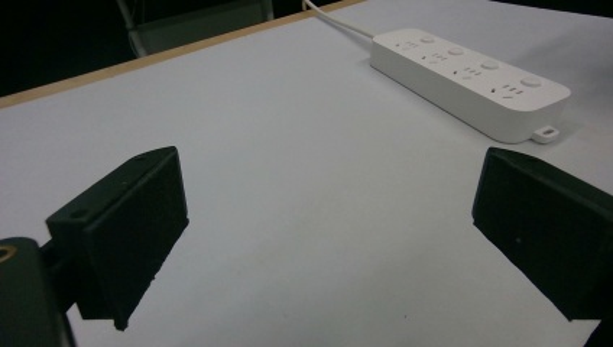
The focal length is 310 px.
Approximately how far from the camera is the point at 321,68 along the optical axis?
1.294ft

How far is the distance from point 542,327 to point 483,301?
0.087 feet

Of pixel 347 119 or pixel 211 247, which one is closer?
pixel 211 247

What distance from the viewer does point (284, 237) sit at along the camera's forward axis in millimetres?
204

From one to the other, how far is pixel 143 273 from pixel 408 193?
0.621ft

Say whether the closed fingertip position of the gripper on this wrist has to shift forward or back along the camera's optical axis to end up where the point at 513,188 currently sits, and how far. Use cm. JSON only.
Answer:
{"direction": "back", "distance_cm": 3.2}

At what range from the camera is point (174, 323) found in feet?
0.550

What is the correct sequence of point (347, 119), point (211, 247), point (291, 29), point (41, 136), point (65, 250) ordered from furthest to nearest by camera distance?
point (291, 29) → point (41, 136) → point (347, 119) → point (211, 247) → point (65, 250)

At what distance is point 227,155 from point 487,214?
22.4cm

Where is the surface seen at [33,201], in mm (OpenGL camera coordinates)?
(-218, -22, -249)

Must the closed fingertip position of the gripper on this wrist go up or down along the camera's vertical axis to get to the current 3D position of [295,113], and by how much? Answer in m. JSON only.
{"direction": "up", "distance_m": 0.063}

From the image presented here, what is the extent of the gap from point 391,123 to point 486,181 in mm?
213

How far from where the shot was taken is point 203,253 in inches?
7.87

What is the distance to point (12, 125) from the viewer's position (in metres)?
0.349

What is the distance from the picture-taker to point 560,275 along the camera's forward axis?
0.069 meters

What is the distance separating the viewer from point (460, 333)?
0.503 ft

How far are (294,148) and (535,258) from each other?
0.710ft

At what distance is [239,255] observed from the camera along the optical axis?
0.197 metres

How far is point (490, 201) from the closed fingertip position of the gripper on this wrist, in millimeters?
49

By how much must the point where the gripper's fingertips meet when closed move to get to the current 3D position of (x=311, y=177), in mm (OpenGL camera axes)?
(-6, -1, -135)

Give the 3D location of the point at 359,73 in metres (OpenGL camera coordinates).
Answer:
(0.063, 0.122, -0.378)

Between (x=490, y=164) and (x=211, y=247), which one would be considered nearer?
(x=490, y=164)

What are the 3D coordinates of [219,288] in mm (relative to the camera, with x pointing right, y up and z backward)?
(-51, -66, -181)

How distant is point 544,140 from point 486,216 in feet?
0.717

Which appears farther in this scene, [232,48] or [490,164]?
[232,48]

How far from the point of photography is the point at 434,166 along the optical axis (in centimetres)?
24.5

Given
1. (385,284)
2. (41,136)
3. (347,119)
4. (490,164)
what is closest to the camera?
(490,164)
